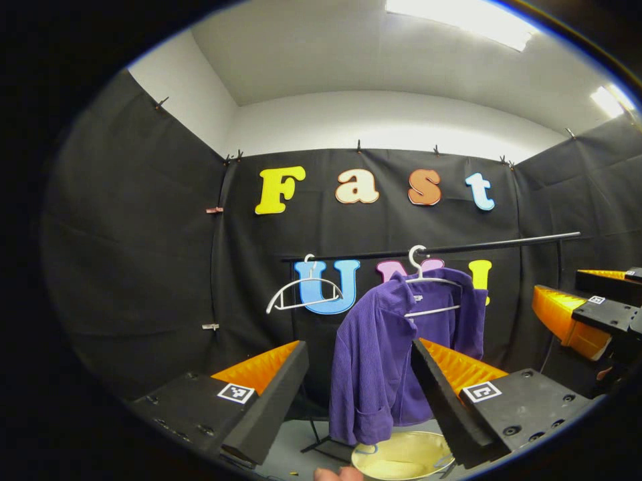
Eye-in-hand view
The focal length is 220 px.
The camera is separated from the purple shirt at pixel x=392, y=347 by 41.0 centimeters.
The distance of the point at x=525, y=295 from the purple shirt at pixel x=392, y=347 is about 99.4 centimeters.
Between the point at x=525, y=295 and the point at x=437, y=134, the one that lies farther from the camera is the point at x=437, y=134.
